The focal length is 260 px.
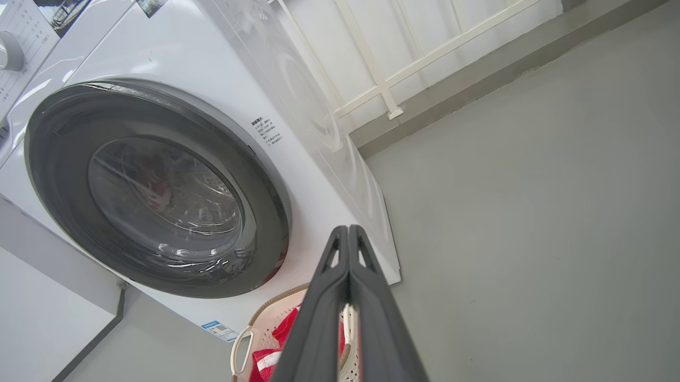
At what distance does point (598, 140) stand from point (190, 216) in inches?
40.95

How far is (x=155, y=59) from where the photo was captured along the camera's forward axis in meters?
0.36

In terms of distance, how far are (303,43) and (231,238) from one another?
43.61 inches

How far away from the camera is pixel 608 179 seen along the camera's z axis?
21.91 inches

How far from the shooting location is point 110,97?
0.36 meters

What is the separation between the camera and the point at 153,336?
48.65 inches

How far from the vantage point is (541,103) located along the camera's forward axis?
0.90 m

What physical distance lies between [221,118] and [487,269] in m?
0.61

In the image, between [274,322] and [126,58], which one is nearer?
[126,58]

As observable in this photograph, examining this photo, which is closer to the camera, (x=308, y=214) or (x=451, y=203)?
(x=308, y=214)

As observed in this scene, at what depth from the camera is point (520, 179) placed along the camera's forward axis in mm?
704

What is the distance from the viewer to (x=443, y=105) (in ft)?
3.86

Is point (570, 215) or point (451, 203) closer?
point (570, 215)

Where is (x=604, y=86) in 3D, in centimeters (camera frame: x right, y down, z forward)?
(84.5, -40.5, 77.9)

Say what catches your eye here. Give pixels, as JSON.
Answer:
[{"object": "basket", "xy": [288, 309]}]

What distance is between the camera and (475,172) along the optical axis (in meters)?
0.83

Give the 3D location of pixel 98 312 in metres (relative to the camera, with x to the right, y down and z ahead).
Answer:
(-1.510, 0.625, 1.583)

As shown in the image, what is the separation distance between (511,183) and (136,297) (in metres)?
2.32
